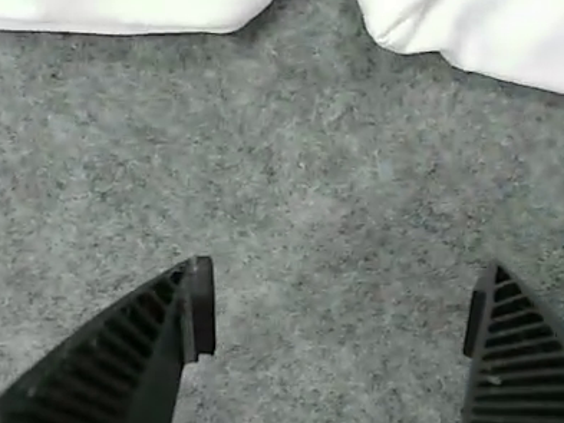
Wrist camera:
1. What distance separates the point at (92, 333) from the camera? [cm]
about 10 cm
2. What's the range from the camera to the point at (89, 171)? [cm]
about 19 cm
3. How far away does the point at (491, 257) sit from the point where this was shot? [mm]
about 205 mm
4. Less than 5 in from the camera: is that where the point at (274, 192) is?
nope
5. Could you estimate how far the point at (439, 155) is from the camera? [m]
about 0.20 m
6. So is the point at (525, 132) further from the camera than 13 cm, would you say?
yep
